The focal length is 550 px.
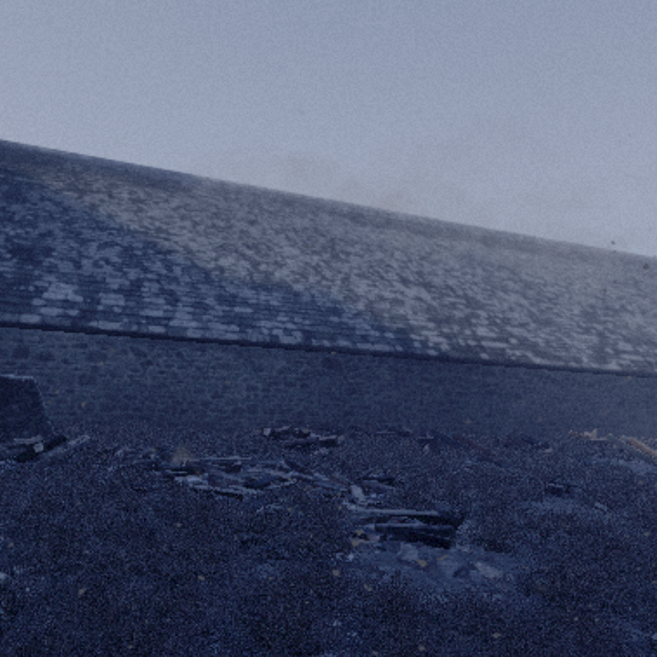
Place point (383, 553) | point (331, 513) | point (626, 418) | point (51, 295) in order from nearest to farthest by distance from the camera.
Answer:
point (383, 553) < point (331, 513) < point (51, 295) < point (626, 418)

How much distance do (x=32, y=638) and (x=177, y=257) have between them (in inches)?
571

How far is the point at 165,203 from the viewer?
1925 centimetres

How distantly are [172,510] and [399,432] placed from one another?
33.8 ft

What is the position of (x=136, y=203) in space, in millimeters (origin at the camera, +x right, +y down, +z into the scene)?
(-6531, -4157, 18580)

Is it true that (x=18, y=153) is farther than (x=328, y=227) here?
No

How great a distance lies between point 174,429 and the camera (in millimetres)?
14382

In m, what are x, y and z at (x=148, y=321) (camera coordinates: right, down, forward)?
(-4.85, -0.16, 14.52)

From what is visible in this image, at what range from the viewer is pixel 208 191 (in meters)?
21.1

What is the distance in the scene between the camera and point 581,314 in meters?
23.4

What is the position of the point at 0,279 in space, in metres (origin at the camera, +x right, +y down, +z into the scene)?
(-8.50, -1.24, 13.84)

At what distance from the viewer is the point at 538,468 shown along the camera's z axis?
1258 centimetres

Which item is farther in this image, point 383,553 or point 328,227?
point 328,227

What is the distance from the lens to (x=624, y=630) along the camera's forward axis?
4.96 metres

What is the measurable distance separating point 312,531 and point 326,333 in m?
10.2

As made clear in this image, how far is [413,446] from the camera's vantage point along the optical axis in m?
15.0

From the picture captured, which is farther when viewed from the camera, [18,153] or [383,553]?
[18,153]

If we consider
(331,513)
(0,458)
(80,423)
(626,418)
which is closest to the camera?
(331,513)

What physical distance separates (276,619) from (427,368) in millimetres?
13836

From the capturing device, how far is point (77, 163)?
19.3m

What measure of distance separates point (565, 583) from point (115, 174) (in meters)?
18.9

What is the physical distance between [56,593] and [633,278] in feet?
97.3

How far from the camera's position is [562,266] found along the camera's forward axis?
26.9 metres
